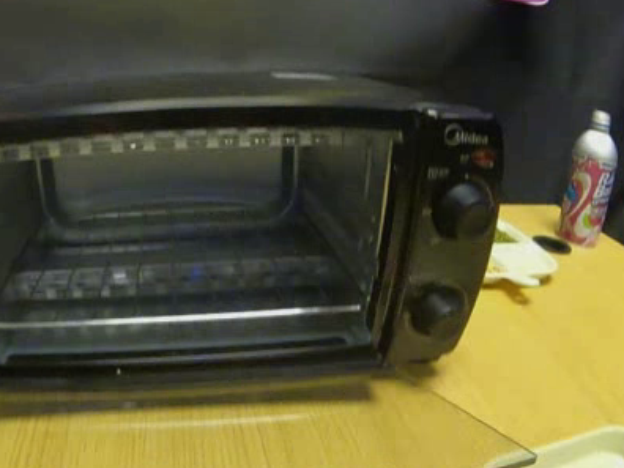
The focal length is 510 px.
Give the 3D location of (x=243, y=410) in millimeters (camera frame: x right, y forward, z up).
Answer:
(-38, 283, -120)

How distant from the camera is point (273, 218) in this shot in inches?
17.23

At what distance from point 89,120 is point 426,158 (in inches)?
6.44

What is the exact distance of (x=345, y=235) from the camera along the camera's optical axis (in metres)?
0.326

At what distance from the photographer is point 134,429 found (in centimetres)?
25.3

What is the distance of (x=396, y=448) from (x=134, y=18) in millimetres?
578

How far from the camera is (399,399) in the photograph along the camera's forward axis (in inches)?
12.01

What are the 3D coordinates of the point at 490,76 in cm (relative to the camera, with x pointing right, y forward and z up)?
(29.0, 72.3, 27.9)

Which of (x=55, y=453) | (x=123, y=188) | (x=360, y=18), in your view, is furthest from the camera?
(x=360, y=18)

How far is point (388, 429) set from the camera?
0.916 feet

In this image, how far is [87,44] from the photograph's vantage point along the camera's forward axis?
0.525 meters

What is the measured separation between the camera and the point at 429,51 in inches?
26.62

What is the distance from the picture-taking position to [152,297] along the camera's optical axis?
30.7 cm

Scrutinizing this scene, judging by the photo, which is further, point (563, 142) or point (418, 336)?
point (563, 142)

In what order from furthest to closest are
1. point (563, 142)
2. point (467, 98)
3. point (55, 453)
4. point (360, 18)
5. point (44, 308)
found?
point (563, 142)
point (467, 98)
point (360, 18)
point (44, 308)
point (55, 453)

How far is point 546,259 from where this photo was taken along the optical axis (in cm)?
48.8

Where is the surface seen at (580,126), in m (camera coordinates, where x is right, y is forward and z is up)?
(0.508, 0.821, 0.231)

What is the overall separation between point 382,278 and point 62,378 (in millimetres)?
198

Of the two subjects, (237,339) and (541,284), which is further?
(541,284)

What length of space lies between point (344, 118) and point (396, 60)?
0.488 meters

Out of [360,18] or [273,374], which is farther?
[360,18]

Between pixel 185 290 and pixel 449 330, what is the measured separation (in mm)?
171

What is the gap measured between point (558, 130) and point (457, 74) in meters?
0.246
